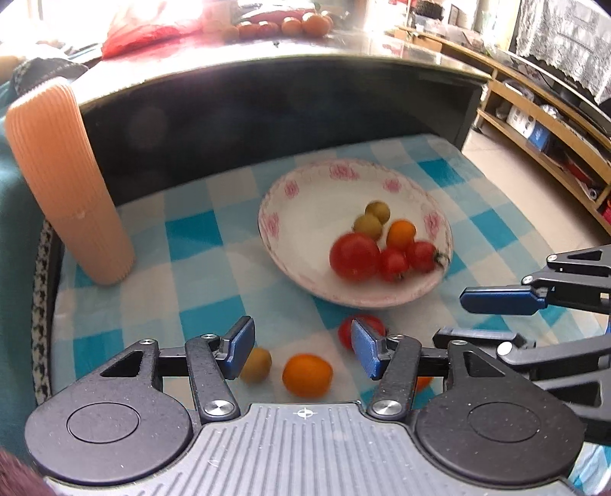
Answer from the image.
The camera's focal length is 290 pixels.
The spot at pixel [99, 195] is how far from the camera, in centimetres? Say it as you would aloud.
Answer: eighteen centimetres
The spot at pixel [266, 378] is how far from the camera, in centimetres? Say it as you would aloud.
Answer: twenty centimetres
The glossy glazed bowl at [355, 298] is how far from the camera, in centimetres? Say it as you would aloud.
Answer: twenty-two centimetres
The spot at pixel [484, 264] is how far from the camera, in centimetres? Say it as you would aloud.
Answer: twenty-seven centimetres
The ribbed matt cup at [69, 183] is how far from the camera, in centimetres? Say it as you would aloud.
Answer: fourteen centimetres
The spot at pixel [365, 97] is how far from the camera, in centimetres? Say it as you would aloud.
Answer: thirty-two centimetres
